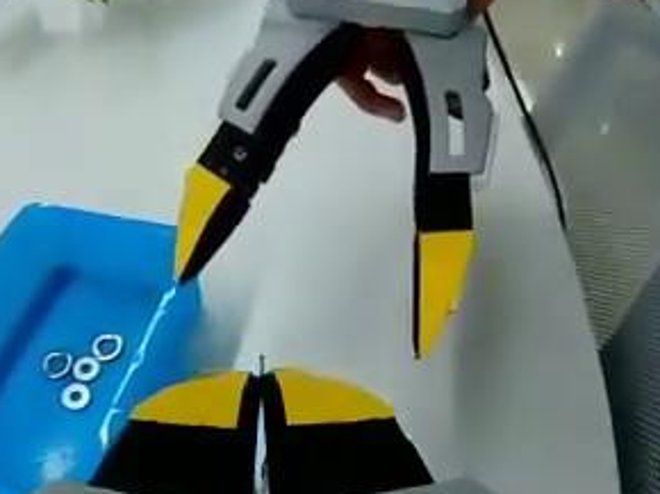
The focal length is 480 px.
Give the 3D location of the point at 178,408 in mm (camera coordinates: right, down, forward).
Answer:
(-30, 35, 93)

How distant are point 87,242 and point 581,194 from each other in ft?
1.217

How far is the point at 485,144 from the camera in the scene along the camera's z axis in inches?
7.04

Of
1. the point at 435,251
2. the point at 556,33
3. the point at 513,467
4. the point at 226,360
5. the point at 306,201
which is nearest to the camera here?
the point at 435,251

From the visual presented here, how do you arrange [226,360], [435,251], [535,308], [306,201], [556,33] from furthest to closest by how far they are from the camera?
1. [556,33]
2. [306,201]
3. [535,308]
4. [226,360]
5. [435,251]

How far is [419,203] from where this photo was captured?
18.1 centimetres

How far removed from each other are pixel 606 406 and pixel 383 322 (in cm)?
14.6

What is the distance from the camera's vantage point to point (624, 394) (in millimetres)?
253

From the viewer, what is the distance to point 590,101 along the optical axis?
372mm

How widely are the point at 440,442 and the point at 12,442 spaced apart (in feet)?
0.708

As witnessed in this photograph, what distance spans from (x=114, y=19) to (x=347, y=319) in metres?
0.645

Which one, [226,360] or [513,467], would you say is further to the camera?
[226,360]

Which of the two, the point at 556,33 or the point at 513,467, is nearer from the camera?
the point at 513,467

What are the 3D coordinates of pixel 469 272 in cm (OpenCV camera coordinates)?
(9.2, 1.9, 30.9)

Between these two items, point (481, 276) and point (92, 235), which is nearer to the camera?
point (92, 235)

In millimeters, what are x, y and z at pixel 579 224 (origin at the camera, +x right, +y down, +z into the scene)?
(203, -10, 354)

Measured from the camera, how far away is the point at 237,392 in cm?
10.5

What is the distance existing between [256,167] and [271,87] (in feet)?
0.111

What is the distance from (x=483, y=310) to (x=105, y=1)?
0.597 metres

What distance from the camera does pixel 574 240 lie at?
0.353 meters

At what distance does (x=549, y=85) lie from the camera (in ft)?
1.399

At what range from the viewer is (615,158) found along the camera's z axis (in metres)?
0.337

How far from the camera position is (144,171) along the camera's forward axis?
367mm
